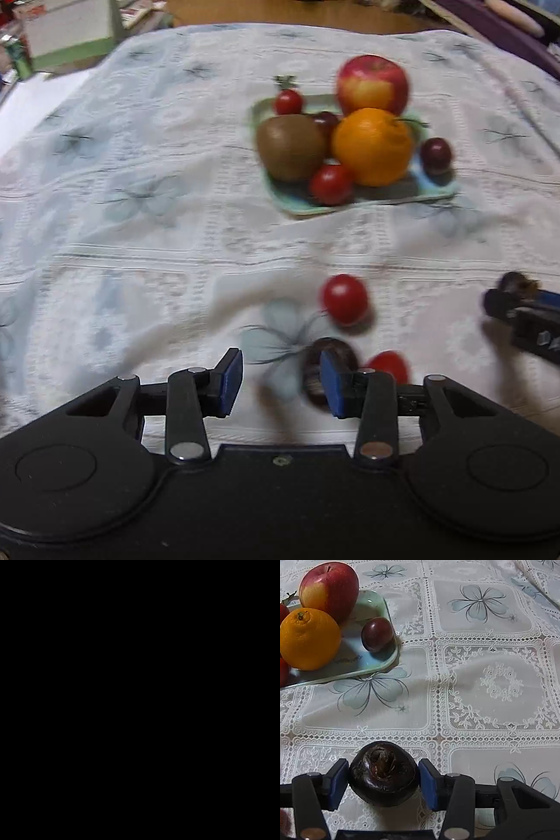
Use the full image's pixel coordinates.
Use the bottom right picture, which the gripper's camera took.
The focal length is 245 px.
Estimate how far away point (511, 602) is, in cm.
26.8
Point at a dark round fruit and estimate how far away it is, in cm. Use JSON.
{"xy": [384, 778], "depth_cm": 12.7}
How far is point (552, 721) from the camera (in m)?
0.20
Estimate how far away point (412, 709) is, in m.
0.22
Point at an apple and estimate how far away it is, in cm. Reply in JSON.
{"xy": [329, 588], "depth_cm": 24.7}
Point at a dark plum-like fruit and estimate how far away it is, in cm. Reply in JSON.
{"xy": [377, 629], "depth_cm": 25.1}
